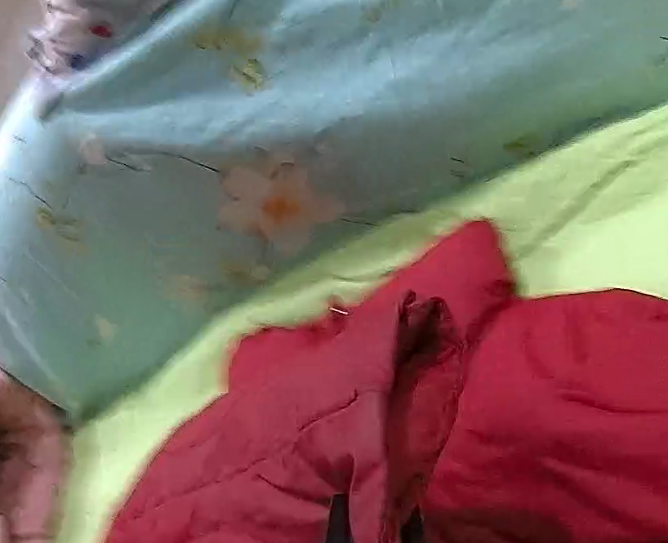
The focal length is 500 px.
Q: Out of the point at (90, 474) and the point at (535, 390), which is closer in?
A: The point at (535, 390).
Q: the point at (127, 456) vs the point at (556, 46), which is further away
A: The point at (127, 456).
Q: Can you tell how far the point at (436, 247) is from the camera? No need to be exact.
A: About 13 inches.
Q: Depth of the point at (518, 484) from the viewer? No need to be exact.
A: About 6 inches.
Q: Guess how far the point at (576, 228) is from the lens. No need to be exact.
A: About 12 inches.
